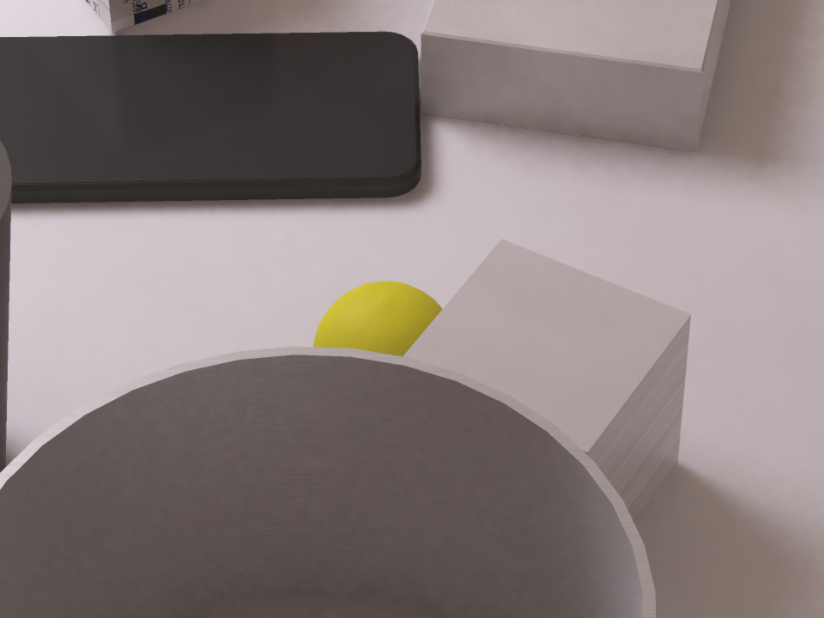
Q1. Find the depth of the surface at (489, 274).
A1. 80 cm

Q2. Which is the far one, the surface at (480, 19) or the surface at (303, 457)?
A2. the surface at (480, 19)

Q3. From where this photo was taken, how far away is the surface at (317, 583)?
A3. 79 cm

